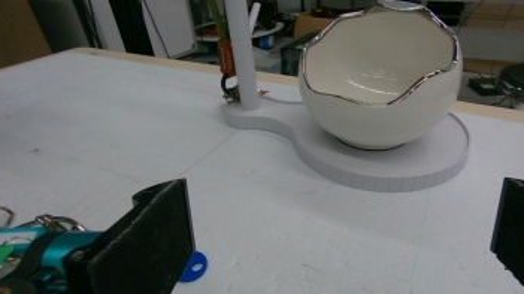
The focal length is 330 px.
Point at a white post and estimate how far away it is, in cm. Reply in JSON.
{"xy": [242, 61], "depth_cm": 32.7}
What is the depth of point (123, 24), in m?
1.264
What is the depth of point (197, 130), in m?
0.348
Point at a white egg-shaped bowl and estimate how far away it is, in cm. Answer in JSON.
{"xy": [381, 70], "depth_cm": 31.4}
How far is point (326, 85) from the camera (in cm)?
30.2
